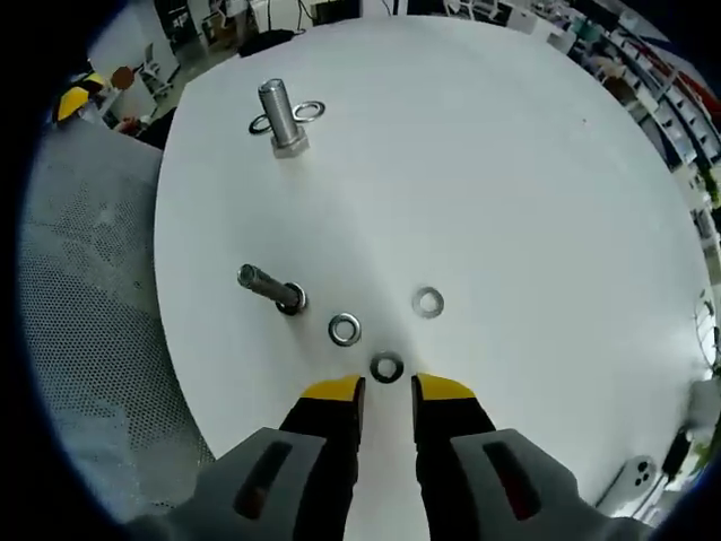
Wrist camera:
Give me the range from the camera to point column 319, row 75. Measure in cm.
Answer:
22.2 centimetres
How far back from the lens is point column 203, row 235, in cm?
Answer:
16.5 centimetres
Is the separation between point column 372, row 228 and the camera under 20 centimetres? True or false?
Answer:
True
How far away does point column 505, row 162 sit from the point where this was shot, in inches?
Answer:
6.7 inches
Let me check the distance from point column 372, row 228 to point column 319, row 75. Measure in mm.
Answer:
235 millimetres
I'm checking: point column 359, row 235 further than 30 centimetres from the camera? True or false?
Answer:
False
